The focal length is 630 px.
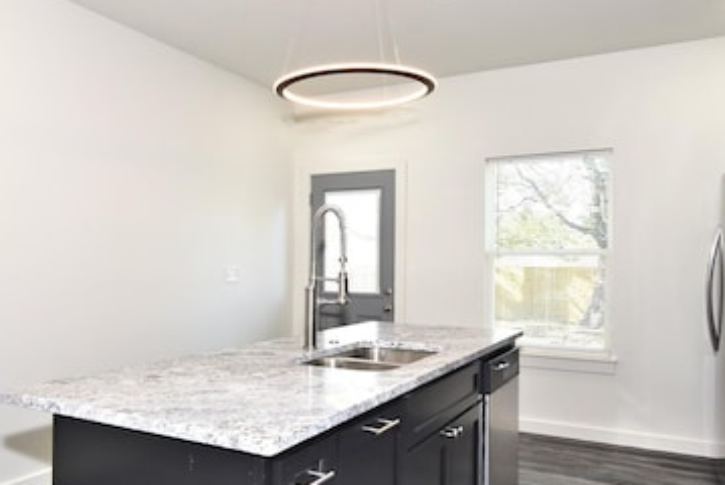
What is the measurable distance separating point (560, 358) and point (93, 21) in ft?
13.3

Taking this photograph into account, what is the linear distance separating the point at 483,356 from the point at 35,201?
257 cm

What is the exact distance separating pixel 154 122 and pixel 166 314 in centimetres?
136

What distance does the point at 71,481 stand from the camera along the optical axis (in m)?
1.61

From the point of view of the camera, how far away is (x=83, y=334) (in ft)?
12.2

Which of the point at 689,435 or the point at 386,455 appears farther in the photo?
the point at 689,435

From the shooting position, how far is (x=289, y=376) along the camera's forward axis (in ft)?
6.64

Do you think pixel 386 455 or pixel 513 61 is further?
pixel 513 61

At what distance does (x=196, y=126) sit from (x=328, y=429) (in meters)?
3.67

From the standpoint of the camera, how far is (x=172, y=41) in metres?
4.38

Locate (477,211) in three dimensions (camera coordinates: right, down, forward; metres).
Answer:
(0.91, -0.25, 5.27)

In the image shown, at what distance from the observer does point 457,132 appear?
5354mm

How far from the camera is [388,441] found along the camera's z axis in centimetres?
189

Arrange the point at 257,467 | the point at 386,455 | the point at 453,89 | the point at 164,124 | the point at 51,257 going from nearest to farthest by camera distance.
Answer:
the point at 257,467
the point at 386,455
the point at 51,257
the point at 164,124
the point at 453,89

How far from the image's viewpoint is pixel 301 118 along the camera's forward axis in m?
6.01

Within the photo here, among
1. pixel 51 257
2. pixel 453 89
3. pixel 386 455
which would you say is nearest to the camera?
pixel 386 455

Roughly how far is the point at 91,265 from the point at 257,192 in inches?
76.5

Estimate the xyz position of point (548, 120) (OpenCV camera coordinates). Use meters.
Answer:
(1.40, -0.93, 5.06)

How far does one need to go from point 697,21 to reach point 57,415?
434 centimetres

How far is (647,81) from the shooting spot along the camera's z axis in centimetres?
479

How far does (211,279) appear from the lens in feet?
16.0

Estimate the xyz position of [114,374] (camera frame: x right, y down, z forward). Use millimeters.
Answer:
(-800, 425, 1944)
